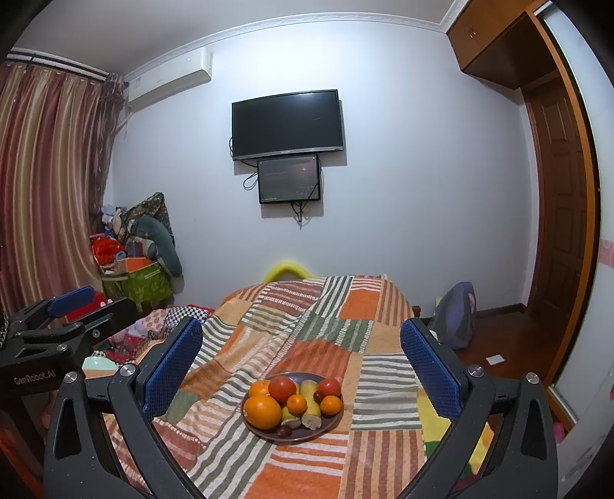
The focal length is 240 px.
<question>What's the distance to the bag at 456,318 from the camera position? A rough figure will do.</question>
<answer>4 ft</answer>
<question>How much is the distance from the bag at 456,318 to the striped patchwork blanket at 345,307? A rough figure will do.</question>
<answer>3 ft</answer>
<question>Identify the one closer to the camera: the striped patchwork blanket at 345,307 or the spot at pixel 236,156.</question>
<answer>The striped patchwork blanket at 345,307</answer>
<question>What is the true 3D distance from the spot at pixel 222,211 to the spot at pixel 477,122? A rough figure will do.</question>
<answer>7 ft</answer>
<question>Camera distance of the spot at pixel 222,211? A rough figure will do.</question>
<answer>5 ft</answer>
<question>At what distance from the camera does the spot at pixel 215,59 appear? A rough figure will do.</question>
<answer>4 ft</answer>
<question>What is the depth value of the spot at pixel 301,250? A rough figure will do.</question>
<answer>5 ft</answer>
